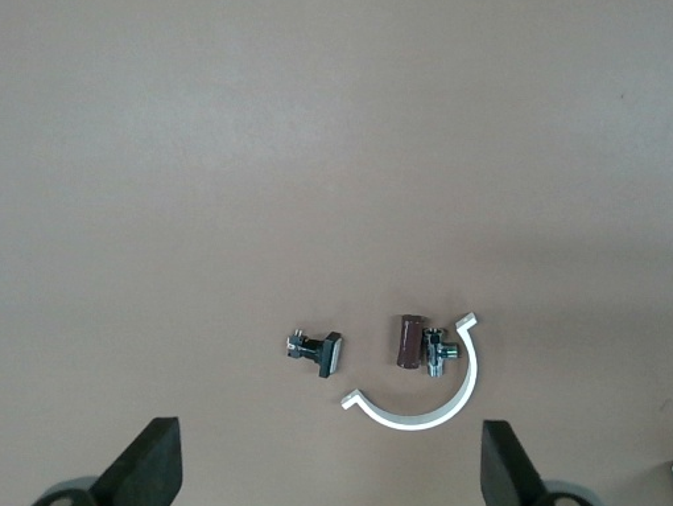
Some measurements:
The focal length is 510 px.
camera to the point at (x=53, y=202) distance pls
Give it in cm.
65.6 centimeters
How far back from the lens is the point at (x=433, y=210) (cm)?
61.0 centimeters
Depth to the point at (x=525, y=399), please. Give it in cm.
63.4 centimeters
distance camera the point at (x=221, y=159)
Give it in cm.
62.6 centimeters
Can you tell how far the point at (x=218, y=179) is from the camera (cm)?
63.1 centimeters
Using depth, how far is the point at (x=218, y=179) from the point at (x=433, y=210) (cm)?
26.3 centimeters
